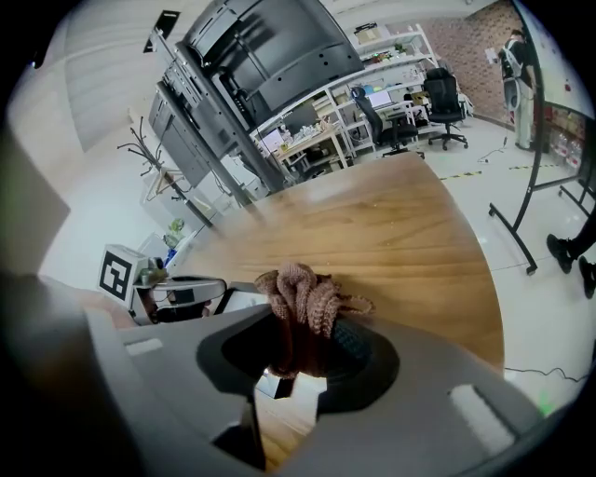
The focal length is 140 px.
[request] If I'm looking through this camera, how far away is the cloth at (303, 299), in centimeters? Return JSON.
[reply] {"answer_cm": 9.0}
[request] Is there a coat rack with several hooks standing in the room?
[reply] Yes, a coat rack with several hooks stands on the left side.
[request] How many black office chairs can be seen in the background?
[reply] Two
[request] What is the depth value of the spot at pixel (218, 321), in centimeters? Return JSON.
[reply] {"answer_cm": 6.2}
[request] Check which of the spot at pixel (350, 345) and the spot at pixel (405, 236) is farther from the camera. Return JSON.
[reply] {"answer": "spot at pixel (405, 236)"}
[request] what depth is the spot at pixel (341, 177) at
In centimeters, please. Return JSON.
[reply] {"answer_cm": 33.2}
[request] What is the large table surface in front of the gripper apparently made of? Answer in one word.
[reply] Wood
